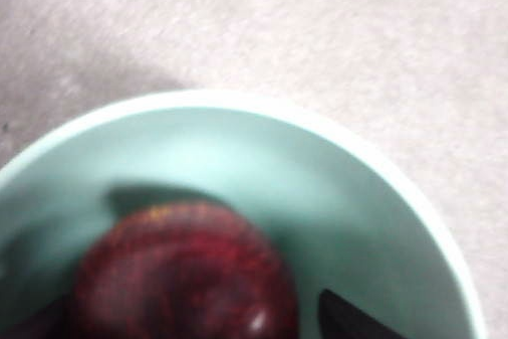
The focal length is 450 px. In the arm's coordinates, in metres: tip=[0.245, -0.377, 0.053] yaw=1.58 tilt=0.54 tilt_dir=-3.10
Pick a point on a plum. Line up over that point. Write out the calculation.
Plum: pixel (183, 319)
Spot straight below the gripper: (202, 305)
Offset right in the image: about -0.003 m
Offset up in the image: about -0.001 m
Image right, in the arm's axes = (cos(yaw), sin(yaw)) = (cos(1.58), sin(1.58)) = (-0.009, 1.000)
Image up, in the arm's axes = (-sin(yaw), cos(yaw)) = (-1.000, -0.009)
Move = offset right * image right + offset up * image up = -0.003 * (-0.009, 1.000) + (-0.001) * (-1.000, -0.009) = (0.001, -0.003) m
Goal = tip + move = (0.245, -0.377) + (0.001, -0.003) = (0.246, -0.380) m
Distance to move = sqrt(0.001^2 + (-0.003)^2) = 0.003 m
Lined up before moving (within 0.02 m)? 0.003 < 0.02, so yes
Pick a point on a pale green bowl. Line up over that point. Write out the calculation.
Pale green bowl: pixel (392, 215)
Spot straight below the gripper: (202, 305)
Offset right in the image: about 0.045 m
Offset up in the image: about 0.022 m
Image right, in the arm's axes = (cos(yaw), sin(yaw)) = (cos(1.58), sin(1.58)) = (-0.009, 1.000)
Image up, in the arm's axes = (-sin(yaw), cos(yaw)) = (-1.000, -0.009)
Move = offset right * image right + offset up * image up = 0.045 * (-0.009, 1.000) + 0.022 * (-1.000, -0.009) = (-0.022, 0.045) m
Goal = tip + move = (0.245, -0.377) + (-0.022, 0.045) = (0.223, -0.332) m
Distance to move = sqrt((-0.022)^2 + 0.045^2) = 0.050 m
Lined up before moving (within 0.02 m)? 0.050 >= 0.02, so no
